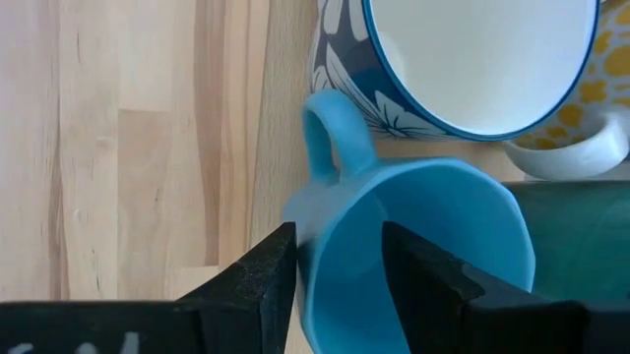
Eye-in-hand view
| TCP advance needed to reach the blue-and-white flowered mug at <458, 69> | 6 mm. |
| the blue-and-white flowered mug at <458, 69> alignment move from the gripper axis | 34 mm right / 53 mm up. |
